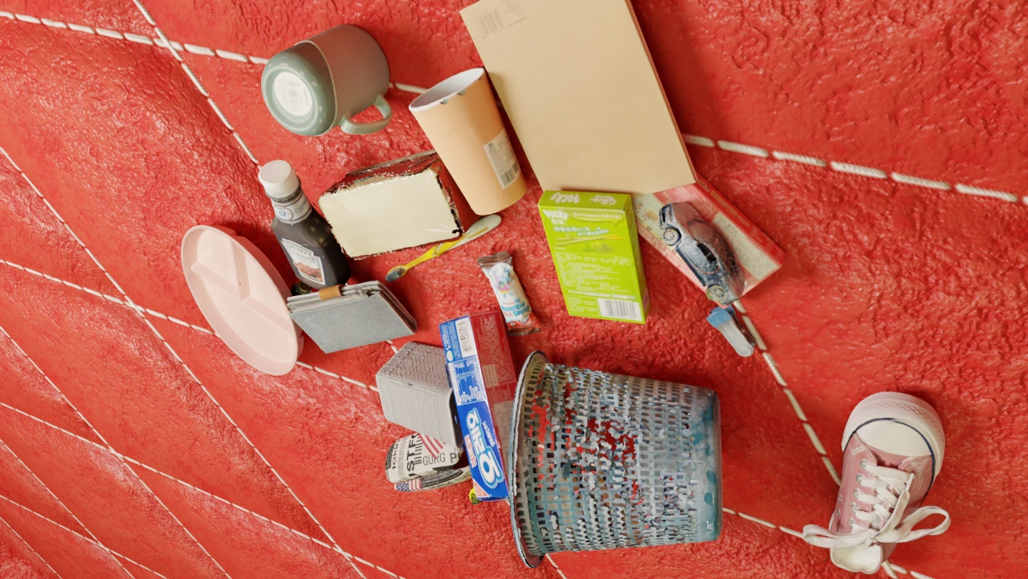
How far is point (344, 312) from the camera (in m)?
0.89
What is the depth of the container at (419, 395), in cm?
91.4
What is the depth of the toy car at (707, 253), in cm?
64.3
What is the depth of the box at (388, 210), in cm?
78.2
